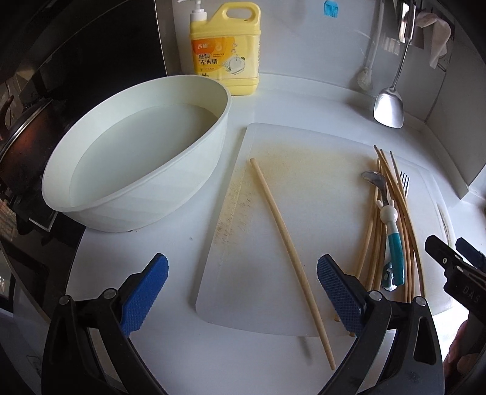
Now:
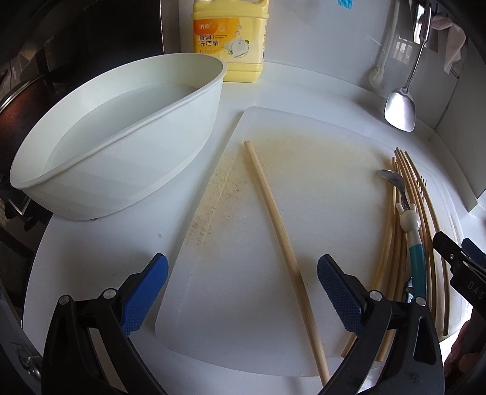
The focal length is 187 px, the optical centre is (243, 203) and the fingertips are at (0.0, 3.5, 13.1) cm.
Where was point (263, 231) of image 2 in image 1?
[270, 231]
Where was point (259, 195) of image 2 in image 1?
[265, 203]
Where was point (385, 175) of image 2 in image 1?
[369, 176]
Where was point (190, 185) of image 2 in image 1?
[210, 197]
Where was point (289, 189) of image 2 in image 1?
[287, 196]
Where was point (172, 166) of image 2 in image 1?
[195, 185]
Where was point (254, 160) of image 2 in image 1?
[259, 175]
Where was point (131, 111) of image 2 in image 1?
[145, 134]
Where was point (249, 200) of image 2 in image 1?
[258, 207]
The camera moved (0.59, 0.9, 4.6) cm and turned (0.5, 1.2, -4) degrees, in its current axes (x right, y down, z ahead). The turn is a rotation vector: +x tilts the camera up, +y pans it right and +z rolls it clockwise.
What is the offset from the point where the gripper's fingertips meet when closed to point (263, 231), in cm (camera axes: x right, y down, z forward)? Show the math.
In image 1: (270, 231)
Lens distortion: small
Corrected for the turn = (270, 231) rotated by (-0.5, -1.2, 4) degrees = (264, 234)
Parallax in y = 234 - 231 = 3 px, too small to triangulate
Estimated depth ≈ 12.7 cm
Right of the camera = (x - centre x) × depth / focal length = (263 - 243) × 12.7 / 187 = 1.4 cm
Down from the camera = (y - centre y) × depth / focal length = (231 - 203) × 12.7 / 187 = 1.9 cm
Offset = (right, down, depth) - fingertips = (1.4, 1.9, 12.7) - (0.0, 3.5, 13.1) = (1.4, -1.6, -0.4) cm
If I closed now, would that point be between the fingertips? maybe
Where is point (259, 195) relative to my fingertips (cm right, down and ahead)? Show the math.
In image 1: (265, 203)
Lens distortion: small
Corrected for the turn = (265, 203) rotated by (-0.5, -1.2, 4) degrees = (261, 206)
Parallax in y = 206 - 195 = 11 px
Pixels from centre = 206 - 203 = 3 px
Depth = (focal length × move down - pixels from centre × move ahead) / parallax = (187 × 0.9 - 3 × 4.6) / 11 = (168.3 - 13.8) / 11 = 154.5 / 11 = 14.0 cm
Right of the camera = (x - centre x) × depth / focal length = (259 - 243) × 14.0 / 187 = 1.2 cm
Down from the camera = (y - centre y) × depth / focal length = (195 - 203) × 14.0 / 187 = -0.6 cm
Offset = (right, down, depth) - fingertips = (1.2, -0.6, 14.0) - (0.0, 3.5, 13.1) = (1.2, -4.1, 0.9) cm
If I closed now, would that point be between the fingertips? no
